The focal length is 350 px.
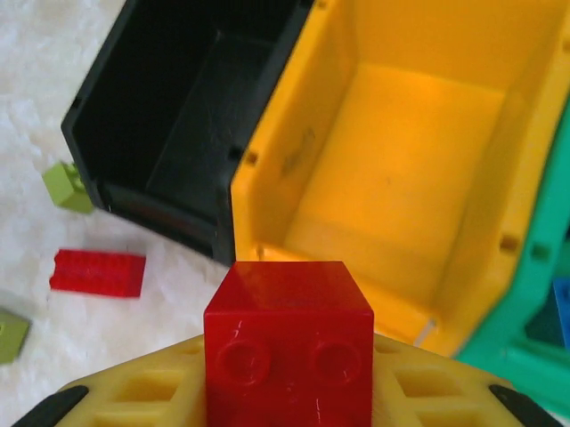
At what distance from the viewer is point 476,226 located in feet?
0.570

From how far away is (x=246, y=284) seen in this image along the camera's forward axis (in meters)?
0.079

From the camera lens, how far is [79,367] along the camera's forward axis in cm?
25.6

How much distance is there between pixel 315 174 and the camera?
0.236 metres

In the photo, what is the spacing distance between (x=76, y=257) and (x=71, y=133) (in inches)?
3.80

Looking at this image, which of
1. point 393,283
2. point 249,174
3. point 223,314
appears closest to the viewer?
point 223,314

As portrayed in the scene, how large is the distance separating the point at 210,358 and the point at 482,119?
0.738ft

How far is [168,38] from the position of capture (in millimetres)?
241

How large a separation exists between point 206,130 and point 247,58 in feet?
0.218

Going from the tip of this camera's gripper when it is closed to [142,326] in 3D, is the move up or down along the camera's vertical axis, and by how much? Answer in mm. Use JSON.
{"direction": "down", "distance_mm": 43}

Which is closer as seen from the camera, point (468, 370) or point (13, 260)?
point (468, 370)

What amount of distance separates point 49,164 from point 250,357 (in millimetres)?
324

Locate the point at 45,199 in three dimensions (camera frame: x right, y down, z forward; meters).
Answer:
(-0.207, -0.015, 0.300)

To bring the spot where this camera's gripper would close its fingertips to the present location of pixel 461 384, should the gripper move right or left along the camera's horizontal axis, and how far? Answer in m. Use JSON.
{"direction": "right", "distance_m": 0.032}

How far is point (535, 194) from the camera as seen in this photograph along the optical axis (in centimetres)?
13.5

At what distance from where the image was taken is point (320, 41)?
17.7 centimetres

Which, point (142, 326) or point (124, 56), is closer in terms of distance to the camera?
point (124, 56)

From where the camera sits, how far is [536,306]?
0.126 metres

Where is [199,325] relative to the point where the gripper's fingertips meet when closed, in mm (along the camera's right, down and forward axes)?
(-59, 39, 146)

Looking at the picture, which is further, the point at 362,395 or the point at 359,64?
the point at 359,64

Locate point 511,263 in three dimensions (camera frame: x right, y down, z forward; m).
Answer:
(0.085, 0.017, 0.131)

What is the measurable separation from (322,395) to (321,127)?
0.589ft

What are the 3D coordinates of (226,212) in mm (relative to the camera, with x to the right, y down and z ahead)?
(-30, -3, 180)

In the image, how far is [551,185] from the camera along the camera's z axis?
5.19 inches

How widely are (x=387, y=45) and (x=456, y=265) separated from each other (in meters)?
0.143

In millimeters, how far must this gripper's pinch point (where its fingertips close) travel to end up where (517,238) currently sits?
100

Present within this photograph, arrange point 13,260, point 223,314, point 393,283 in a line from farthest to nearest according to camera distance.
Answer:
point 13,260
point 393,283
point 223,314
